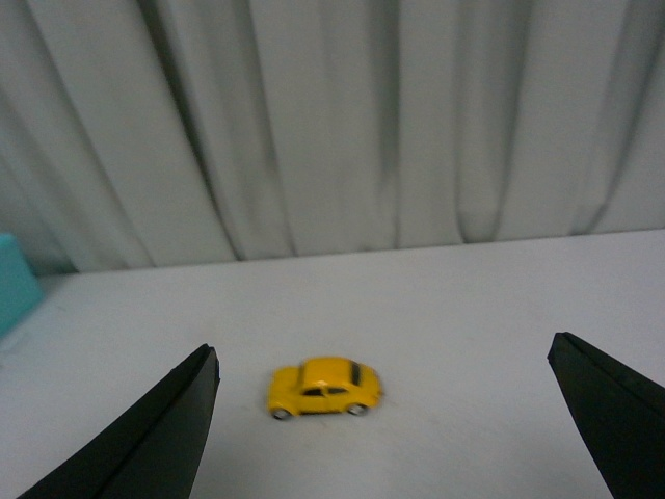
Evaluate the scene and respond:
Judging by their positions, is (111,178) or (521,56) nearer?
(521,56)

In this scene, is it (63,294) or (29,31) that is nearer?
(29,31)

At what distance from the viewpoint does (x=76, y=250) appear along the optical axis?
24.10 inches

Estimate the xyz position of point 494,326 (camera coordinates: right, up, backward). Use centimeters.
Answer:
(17.2, -7.7, -44.1)

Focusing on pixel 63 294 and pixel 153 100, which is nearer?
pixel 153 100

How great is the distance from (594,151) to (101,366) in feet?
2.006

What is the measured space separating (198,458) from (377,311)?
1.322ft

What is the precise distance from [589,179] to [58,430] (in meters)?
0.636

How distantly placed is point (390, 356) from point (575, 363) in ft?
1.131

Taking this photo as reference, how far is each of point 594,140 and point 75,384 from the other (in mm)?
629

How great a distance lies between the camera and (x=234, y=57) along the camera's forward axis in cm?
43.1

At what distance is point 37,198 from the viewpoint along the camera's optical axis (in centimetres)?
55.2

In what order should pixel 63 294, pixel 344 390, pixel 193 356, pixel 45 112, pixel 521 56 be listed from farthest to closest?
pixel 63 294 → pixel 45 112 → pixel 521 56 → pixel 344 390 → pixel 193 356

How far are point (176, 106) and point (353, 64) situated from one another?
0.206m

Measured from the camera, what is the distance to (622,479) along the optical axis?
0.263ft

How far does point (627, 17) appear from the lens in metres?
0.381

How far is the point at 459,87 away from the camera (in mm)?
433

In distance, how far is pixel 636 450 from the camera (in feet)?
0.249

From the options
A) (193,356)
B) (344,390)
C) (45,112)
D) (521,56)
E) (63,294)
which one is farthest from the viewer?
(63,294)

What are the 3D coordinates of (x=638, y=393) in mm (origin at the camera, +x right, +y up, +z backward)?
(56, -26, -75)

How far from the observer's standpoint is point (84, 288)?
0.604m

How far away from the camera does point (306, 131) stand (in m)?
0.465

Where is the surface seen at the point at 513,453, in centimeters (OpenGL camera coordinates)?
(14.2, -15.7, -32.3)
